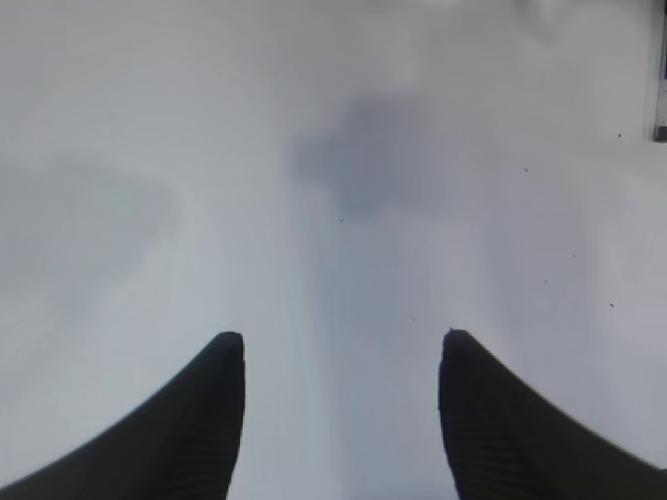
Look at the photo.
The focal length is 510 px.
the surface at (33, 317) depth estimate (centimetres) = 26.7
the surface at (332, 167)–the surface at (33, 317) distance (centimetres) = 17.6
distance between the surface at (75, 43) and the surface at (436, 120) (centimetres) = 20.0
